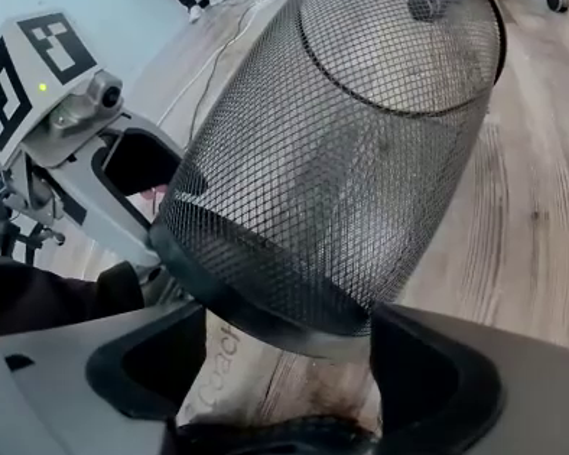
distance from camera to the spot at (288, 399)?
=> roughly 22.6 cm
How far away does the spot at (374, 390) sit from the point where this was shot?
=> roughly 19.1 cm
depth from camera for the spot at (387, 318)
=> roughly 7.8 cm
